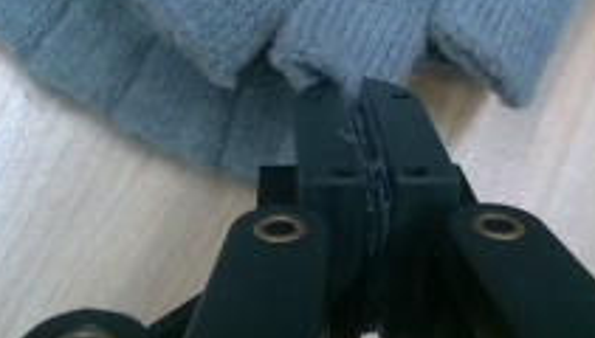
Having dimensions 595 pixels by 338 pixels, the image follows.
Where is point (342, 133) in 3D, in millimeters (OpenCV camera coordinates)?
(7, -5, 93)

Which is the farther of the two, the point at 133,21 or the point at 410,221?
the point at 133,21

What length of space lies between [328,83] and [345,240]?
3.6 centimetres

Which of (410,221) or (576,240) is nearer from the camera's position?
(410,221)

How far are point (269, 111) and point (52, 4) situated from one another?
0.184 ft

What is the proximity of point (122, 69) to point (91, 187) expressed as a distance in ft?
0.09

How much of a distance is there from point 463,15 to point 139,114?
0.237 ft

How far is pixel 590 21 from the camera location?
0.501 ft

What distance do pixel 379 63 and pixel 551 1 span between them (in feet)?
0.16

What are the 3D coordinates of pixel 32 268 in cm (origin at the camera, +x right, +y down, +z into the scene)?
(-5.5, 2.1, 12.9)

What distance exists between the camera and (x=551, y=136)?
146 millimetres

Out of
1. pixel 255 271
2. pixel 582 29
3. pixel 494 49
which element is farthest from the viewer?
pixel 582 29

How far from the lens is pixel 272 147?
126 mm

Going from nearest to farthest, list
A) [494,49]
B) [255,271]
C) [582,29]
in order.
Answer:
1. [255,271]
2. [494,49]
3. [582,29]

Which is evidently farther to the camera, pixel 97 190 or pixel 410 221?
pixel 97 190

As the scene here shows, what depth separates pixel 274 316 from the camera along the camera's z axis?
0.06 metres

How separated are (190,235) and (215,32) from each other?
0.05m

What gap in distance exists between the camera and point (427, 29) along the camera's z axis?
0.407 ft

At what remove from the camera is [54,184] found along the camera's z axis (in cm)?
13.3

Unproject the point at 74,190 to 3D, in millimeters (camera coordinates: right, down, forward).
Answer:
(-48, 4, 133)

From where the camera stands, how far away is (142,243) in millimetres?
132

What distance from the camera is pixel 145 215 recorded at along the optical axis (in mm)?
134

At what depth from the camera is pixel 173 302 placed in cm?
13.1
